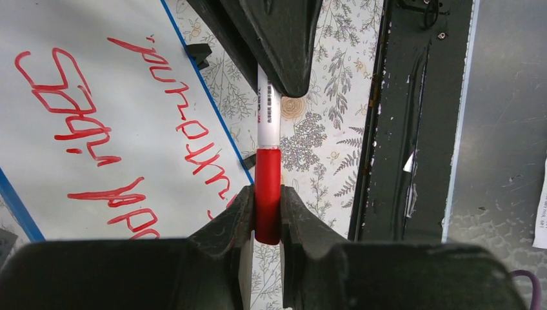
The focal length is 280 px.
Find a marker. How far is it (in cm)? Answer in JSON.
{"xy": [268, 152], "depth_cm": 11.7}
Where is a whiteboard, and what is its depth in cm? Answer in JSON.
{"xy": [122, 167], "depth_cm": 22.7}
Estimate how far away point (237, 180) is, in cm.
32.9
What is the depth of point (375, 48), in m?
0.39
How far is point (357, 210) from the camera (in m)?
0.39
